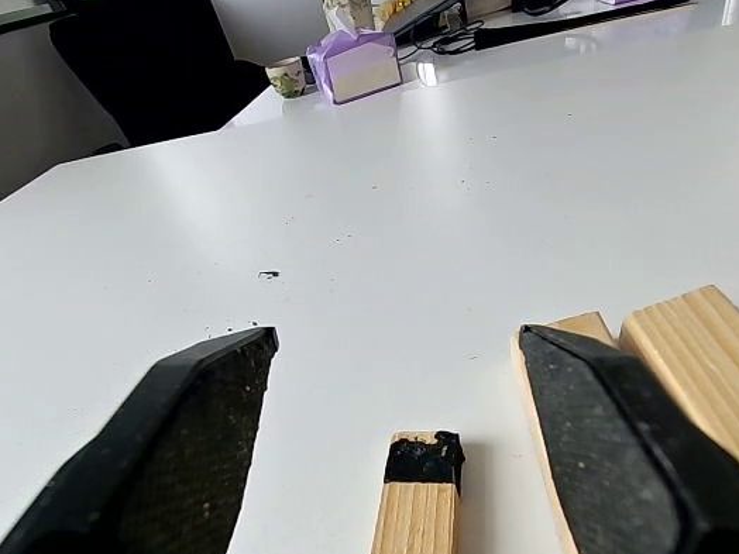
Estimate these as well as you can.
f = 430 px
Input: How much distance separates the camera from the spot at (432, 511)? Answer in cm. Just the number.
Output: 12.2
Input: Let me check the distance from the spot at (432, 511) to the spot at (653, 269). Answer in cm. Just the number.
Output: 16.4
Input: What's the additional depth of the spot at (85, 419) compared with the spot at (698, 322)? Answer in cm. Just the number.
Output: 7.5
